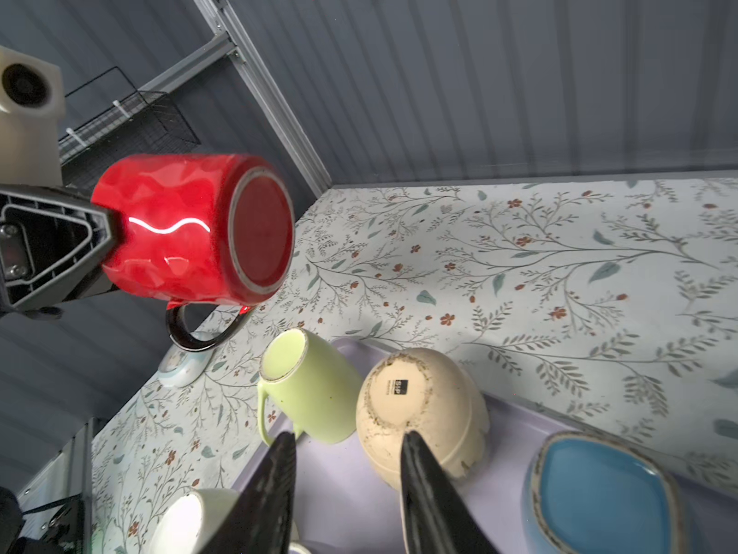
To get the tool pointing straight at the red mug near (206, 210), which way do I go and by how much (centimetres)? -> left 6.6 cm, then up 4.4 cm
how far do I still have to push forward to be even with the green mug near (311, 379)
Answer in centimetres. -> 15.1 cm
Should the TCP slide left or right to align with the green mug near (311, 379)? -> left
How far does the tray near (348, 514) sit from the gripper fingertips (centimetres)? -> 23.5 cm
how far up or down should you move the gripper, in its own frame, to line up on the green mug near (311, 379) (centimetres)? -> down 12.4 cm
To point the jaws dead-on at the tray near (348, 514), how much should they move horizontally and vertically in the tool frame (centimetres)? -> right 0.1 cm, then down 21.6 cm
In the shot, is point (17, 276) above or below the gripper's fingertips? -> above
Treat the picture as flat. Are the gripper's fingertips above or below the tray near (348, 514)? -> above
